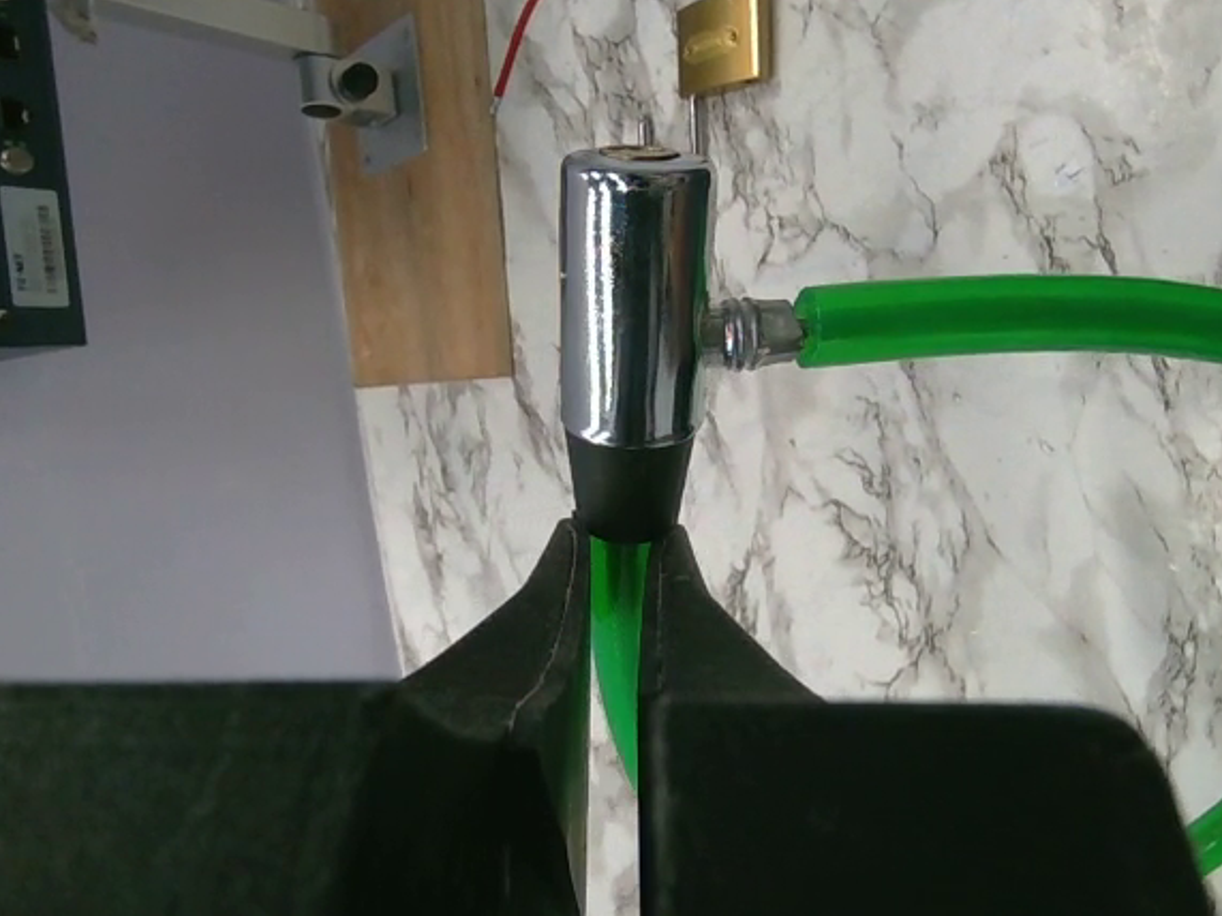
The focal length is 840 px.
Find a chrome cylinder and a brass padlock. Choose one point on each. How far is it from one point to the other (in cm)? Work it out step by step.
Chrome cylinder: at (638, 200), depth ≈ 10.5 cm
Brass padlock: at (724, 28), depth ≈ 42.2 cm
Gap in the image plane ≈ 18.1 cm
Depth gap = 42.2 - 10.5 = 31.7 cm
Straight-line distance = sqrt(gap in the image plane^2 + depth gap^2) = sqrt(18.1^2 + 31.7^2) = 36.5 cm
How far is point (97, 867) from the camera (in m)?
0.03
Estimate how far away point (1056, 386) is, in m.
0.35
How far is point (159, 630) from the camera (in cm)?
64.1
